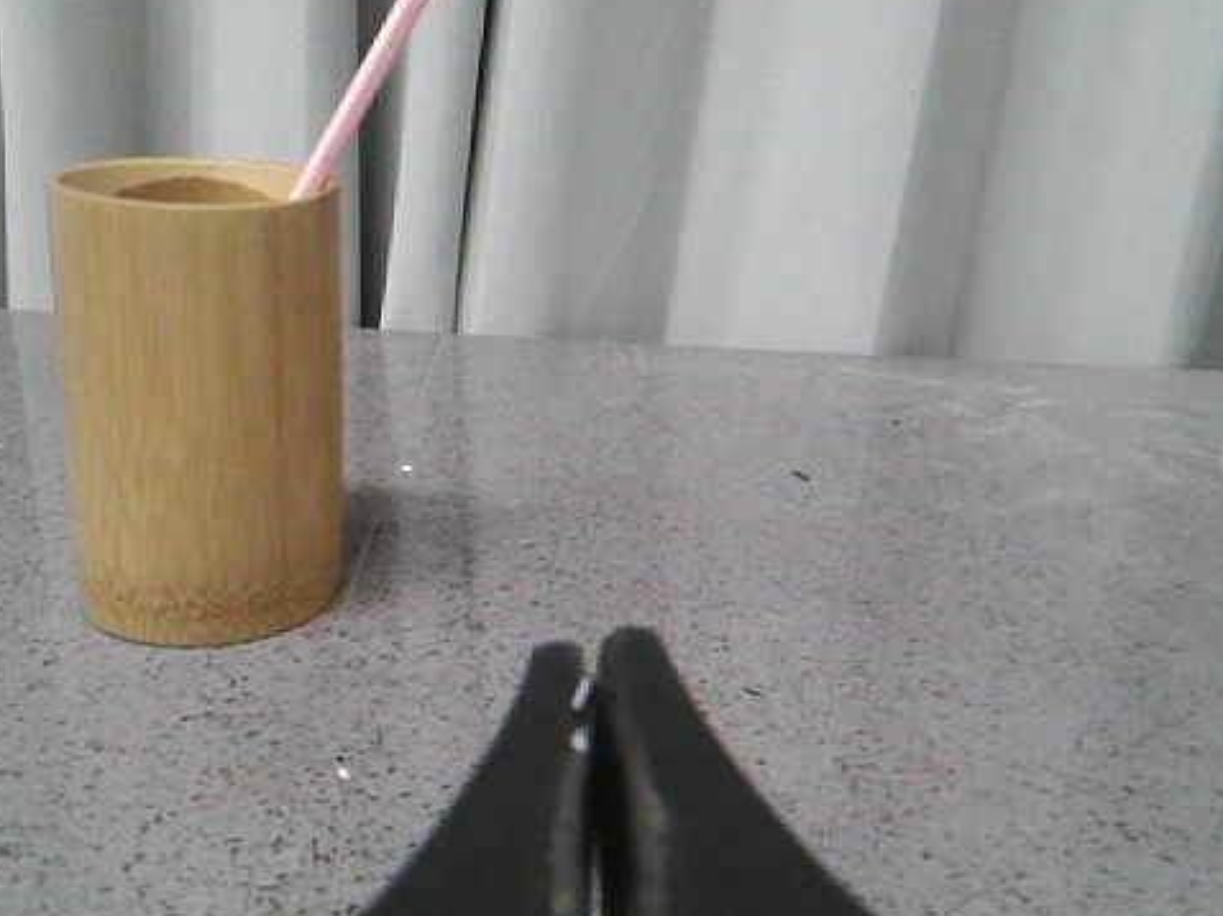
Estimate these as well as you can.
Q: which way should the bamboo cup move sideways to be horizontally centered in the image? one word please.
A: right
Q: is the bamboo cup less than 20 cm across
Yes or no?
A: yes
